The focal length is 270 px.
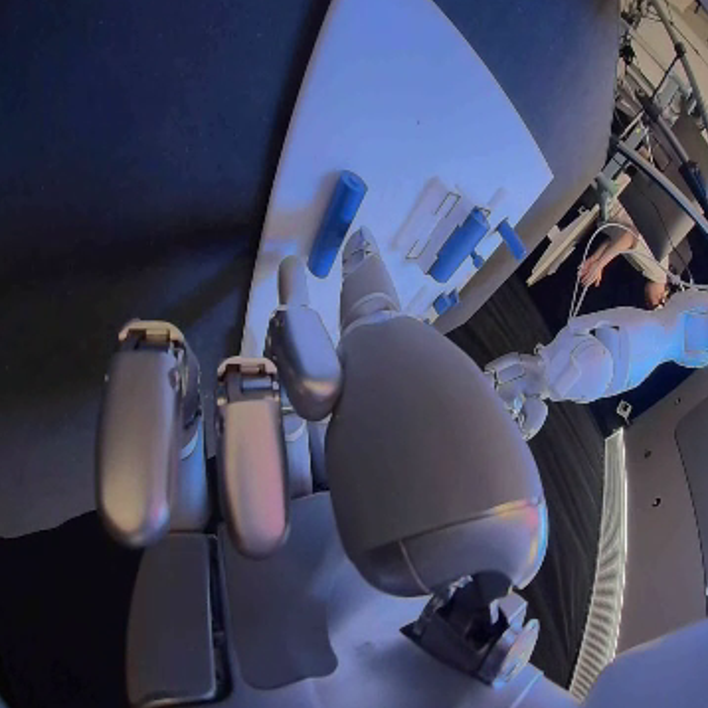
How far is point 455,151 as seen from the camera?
0.478 ft

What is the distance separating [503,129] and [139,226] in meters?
0.231

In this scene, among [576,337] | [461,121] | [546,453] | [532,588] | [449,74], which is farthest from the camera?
[546,453]

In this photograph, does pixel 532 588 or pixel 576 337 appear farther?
pixel 532 588

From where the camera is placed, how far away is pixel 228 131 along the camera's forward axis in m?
0.075

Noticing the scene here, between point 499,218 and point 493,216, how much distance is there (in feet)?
0.077

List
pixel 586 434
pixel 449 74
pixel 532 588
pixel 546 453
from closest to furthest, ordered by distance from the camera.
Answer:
pixel 449 74 < pixel 532 588 < pixel 546 453 < pixel 586 434

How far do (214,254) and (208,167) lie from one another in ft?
0.127

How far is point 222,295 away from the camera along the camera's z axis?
0.450 ft

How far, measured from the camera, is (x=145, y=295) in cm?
10.2

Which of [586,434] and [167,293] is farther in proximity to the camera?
[586,434]

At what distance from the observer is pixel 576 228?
114.1cm

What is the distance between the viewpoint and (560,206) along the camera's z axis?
448mm

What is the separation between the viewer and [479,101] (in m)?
0.120

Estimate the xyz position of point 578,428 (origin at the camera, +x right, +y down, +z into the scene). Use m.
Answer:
(1.979, 0.557, 1.823)

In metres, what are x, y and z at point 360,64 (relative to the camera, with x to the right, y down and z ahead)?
(0.003, -0.089, 0.077)

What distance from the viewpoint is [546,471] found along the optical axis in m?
1.372

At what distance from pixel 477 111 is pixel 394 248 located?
4.01 inches

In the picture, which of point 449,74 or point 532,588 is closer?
point 449,74

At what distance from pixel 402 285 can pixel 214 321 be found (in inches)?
7.21

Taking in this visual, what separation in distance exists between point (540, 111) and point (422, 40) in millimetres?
168

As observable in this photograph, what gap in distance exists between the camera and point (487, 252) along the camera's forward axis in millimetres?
350

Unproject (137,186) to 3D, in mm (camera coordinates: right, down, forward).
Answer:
(-77, -46, 68)
